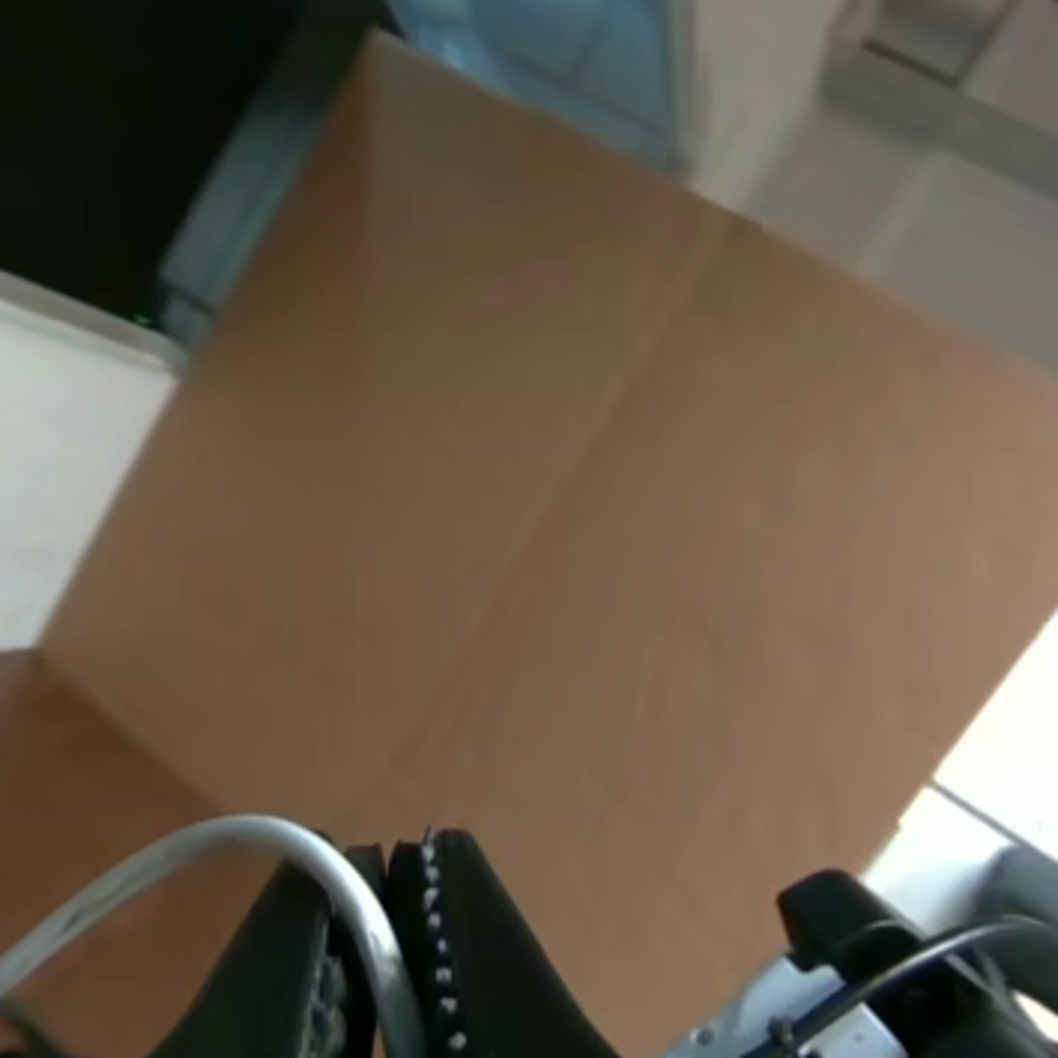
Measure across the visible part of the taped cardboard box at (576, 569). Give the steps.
Physical size ≈ 79.9 cm
Edge pixels: (200, 359), (931, 767)
Apparent size = √((931 − 200)² + (767 − 359)²) = 837 px
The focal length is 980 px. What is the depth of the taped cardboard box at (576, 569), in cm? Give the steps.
Distance from the camera = focal length × physical size ÷ apparent size = 980 × 79.9 ÷ 837 = 93.6 cm
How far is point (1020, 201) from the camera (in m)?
3.06
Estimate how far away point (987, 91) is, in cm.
293.7
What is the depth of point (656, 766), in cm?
89.6
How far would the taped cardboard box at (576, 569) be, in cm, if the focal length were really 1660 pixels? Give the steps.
Distance from the camera = focal length × physical size ÷ apparent size = 1660 × 79.9 ÷ 837 = 158.5 cm
